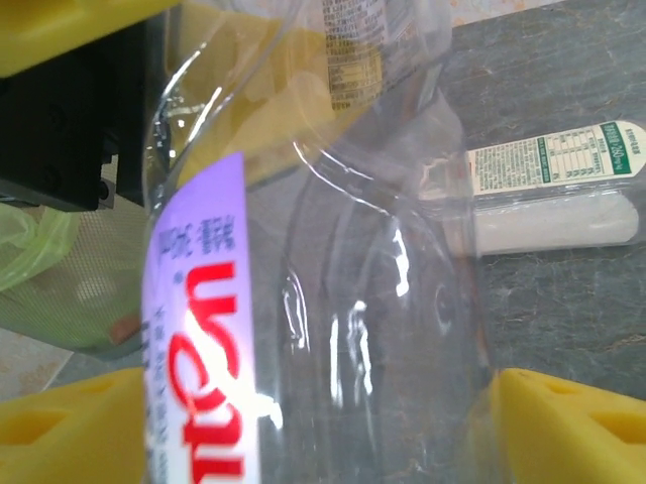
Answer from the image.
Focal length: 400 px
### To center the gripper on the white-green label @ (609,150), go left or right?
Should be right.

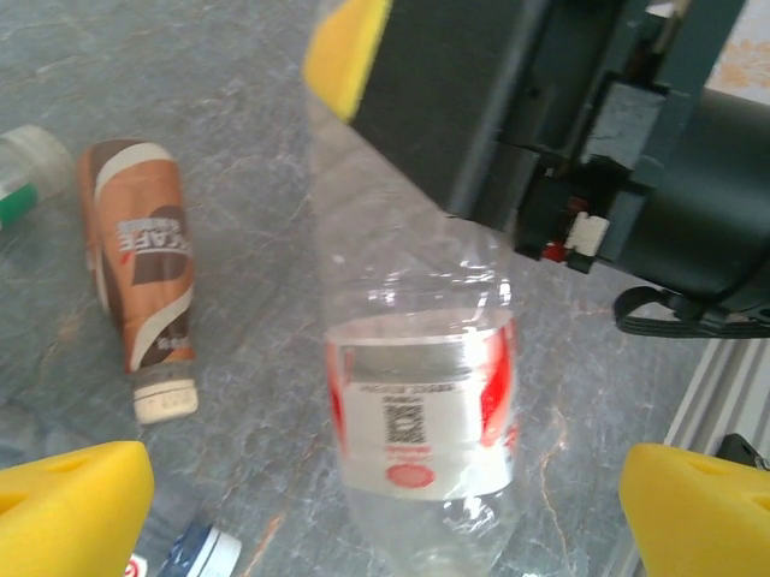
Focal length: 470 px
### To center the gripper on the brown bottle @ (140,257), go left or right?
Should be left.

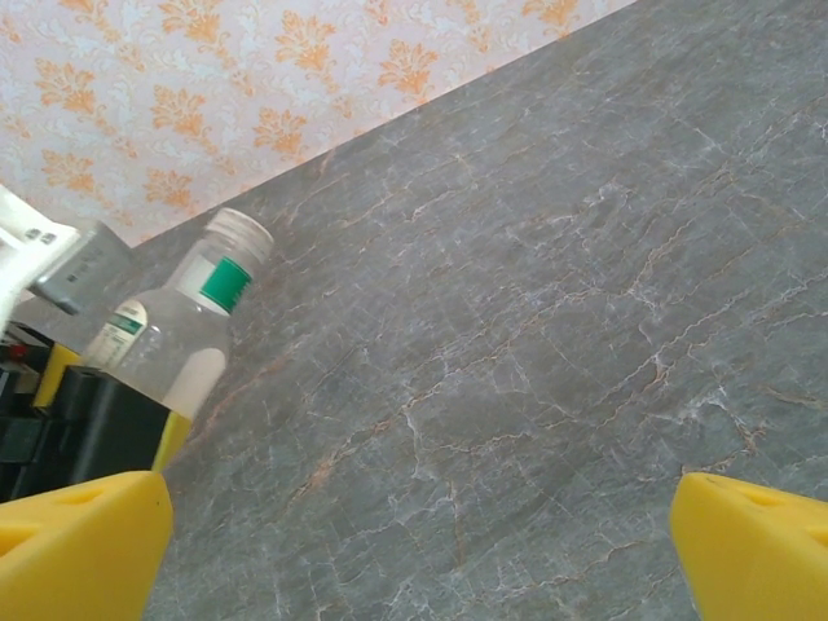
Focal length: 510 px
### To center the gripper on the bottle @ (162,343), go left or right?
Should be left.

